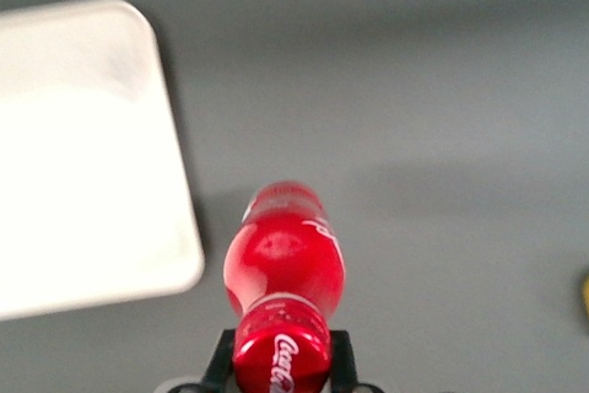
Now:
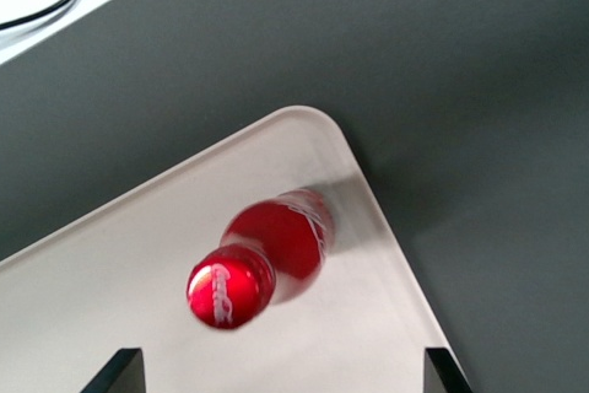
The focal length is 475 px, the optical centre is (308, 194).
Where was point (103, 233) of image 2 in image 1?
out of view
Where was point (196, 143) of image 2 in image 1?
[30, 1]
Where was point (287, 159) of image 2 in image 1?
[105, 41]
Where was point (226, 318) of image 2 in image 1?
moved
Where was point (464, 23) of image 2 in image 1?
out of view
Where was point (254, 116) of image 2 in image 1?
out of view
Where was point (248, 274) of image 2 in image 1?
moved
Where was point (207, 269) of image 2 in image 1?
moved
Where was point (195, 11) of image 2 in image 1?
out of view
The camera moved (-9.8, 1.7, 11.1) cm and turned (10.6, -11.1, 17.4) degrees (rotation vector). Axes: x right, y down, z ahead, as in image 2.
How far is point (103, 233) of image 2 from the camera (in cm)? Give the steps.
Match in image 1: out of view, so can't triangulate
Depth ≈ 35.0 cm
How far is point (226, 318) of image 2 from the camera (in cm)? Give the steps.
Match in image 1: it moved, so can't triangulate
Depth ≈ 15.8 cm
